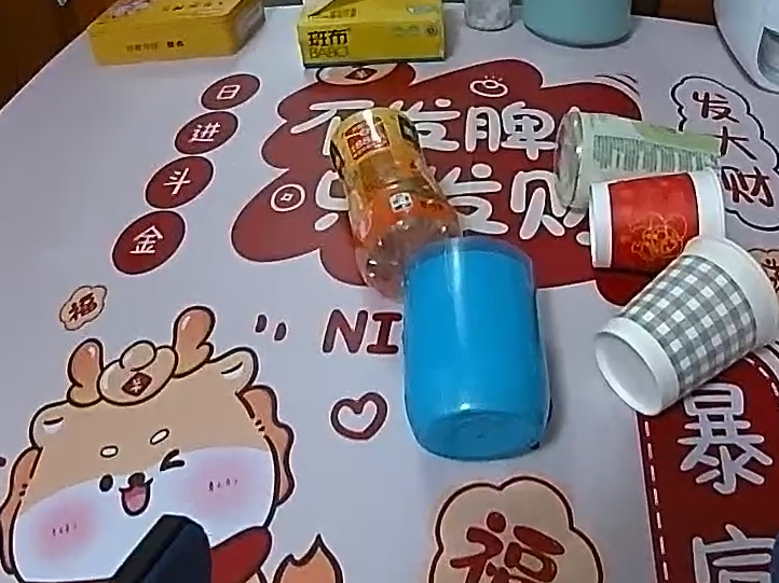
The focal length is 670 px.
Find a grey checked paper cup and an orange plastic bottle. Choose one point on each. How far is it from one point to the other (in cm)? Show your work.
Grey checked paper cup: at (686, 320), depth ≈ 31.7 cm
Orange plastic bottle: at (387, 197), depth ≈ 36.1 cm
Difference across the image ≈ 16.8 cm
Depth difference = 36.1 − 31.7 = 4.4 cm
Straight-line distance = √(difference across the image² + depth difference²) = √(16.8² + 4.4²) = 17.4 cm
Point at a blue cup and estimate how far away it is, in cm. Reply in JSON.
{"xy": [476, 354], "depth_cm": 30.5}
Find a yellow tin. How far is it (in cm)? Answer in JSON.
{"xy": [172, 21], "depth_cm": 56.4}
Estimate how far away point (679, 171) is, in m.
0.415
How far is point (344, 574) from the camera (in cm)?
28.9
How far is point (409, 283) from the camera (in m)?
0.342
